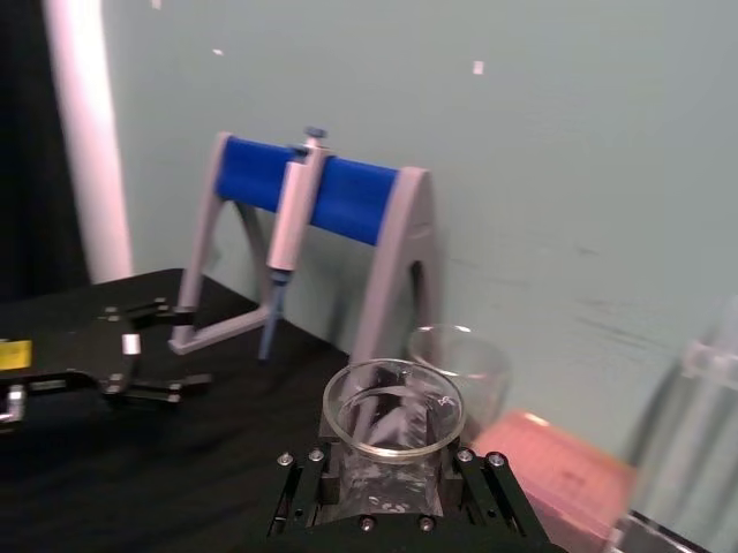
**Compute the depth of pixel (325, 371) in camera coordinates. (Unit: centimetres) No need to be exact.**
57 cm

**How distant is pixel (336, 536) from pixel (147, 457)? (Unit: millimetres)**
383 mm

